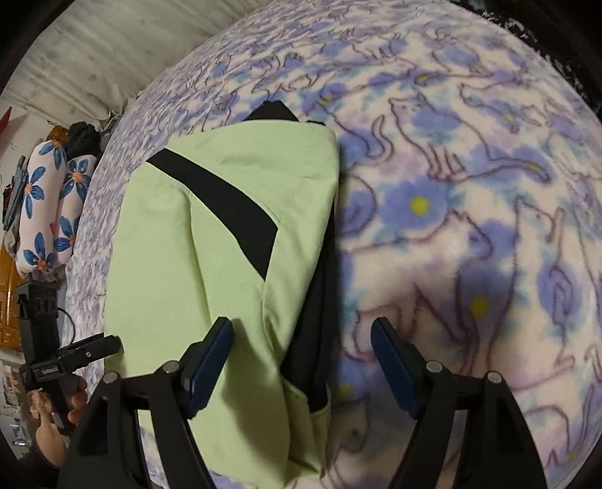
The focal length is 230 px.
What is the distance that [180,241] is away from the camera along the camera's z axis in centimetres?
16.9

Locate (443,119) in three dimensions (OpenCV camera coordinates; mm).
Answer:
(114, -113, 135)

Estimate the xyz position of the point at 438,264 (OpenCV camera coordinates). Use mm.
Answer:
(75, 3, 112)

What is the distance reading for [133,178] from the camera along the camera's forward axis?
23.4 centimetres

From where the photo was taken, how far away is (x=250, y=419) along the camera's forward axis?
0.313 ft

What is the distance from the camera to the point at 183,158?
206mm

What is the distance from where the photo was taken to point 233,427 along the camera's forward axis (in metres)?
0.10

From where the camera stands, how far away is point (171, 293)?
0.16m

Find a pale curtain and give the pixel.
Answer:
[94, 49]

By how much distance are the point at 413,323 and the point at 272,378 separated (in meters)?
0.08

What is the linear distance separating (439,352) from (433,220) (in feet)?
0.25

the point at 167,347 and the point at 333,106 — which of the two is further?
the point at 333,106

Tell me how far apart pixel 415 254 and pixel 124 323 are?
257 mm

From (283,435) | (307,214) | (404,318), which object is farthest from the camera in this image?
(307,214)

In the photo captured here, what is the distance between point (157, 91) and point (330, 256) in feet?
3.28

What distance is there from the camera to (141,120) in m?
0.53

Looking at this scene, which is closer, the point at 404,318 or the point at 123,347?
the point at 404,318

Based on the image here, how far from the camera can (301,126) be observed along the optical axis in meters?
0.16
